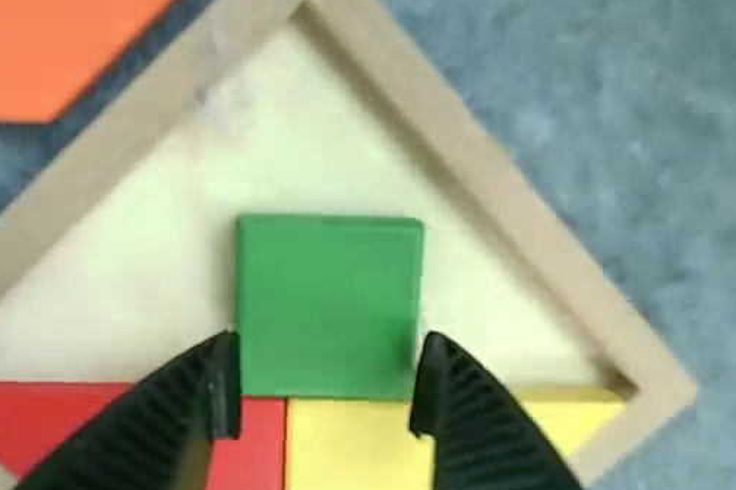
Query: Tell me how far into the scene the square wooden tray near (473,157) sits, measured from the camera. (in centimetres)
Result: Depth: 12.4 centimetres.
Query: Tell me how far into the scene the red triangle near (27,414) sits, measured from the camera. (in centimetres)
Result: Depth: 12.7 centimetres.
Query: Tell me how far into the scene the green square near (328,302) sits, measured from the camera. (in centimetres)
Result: Depth: 12.6 centimetres.
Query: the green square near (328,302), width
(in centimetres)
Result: About 3.5 centimetres, judging by the image.
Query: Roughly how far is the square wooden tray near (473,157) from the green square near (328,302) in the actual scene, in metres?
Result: That's roughly 0.039 metres.
